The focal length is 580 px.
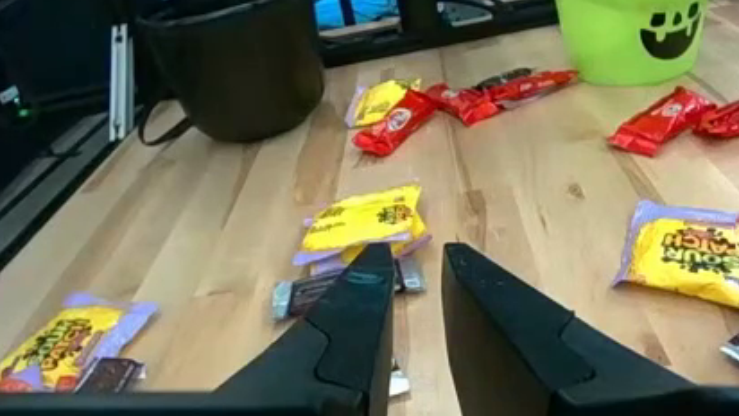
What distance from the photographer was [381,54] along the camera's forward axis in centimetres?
72.8

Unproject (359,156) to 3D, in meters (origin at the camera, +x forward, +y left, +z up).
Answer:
(0.506, 0.008, 0.045)

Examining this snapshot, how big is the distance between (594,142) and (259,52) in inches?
11.96

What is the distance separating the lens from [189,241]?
449 millimetres

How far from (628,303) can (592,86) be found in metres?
0.284

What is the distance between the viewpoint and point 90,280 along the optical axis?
1.418 feet

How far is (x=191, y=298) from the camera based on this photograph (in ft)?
1.266

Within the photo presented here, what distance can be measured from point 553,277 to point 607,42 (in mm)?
265

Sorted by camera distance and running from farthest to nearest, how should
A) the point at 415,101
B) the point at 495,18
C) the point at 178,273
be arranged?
the point at 495,18 > the point at 415,101 > the point at 178,273

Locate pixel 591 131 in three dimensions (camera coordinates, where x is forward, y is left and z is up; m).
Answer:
(0.454, -0.175, 0.060)

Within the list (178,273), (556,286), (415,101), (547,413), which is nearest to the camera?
(547,413)

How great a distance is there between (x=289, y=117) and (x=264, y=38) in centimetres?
8.8

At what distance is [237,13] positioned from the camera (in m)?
0.506

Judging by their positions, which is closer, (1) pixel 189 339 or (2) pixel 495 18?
(1) pixel 189 339

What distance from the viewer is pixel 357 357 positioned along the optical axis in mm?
66

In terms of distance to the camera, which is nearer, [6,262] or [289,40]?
[6,262]

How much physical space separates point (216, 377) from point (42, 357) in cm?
11.9

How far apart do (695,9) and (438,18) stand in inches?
12.28

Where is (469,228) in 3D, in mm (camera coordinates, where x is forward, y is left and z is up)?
(383, -65, -13)

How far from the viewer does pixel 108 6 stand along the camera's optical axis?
70.5 cm

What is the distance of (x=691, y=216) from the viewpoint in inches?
13.08

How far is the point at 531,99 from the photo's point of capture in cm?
52.5

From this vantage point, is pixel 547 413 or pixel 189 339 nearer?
pixel 547 413
